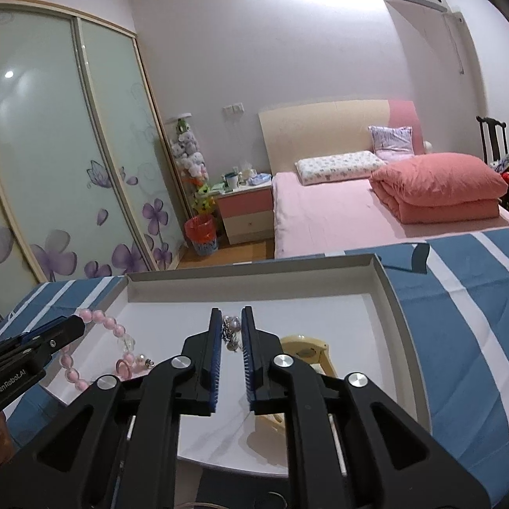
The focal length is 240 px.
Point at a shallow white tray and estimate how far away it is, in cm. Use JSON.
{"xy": [341, 301], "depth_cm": 22.6}
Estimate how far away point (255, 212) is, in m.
1.873
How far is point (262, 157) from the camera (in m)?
1.975
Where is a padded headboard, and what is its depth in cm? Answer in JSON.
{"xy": [315, 129], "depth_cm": 171.3}
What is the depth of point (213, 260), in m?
1.910
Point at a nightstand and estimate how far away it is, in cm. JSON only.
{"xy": [246, 209], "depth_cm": 187.5}
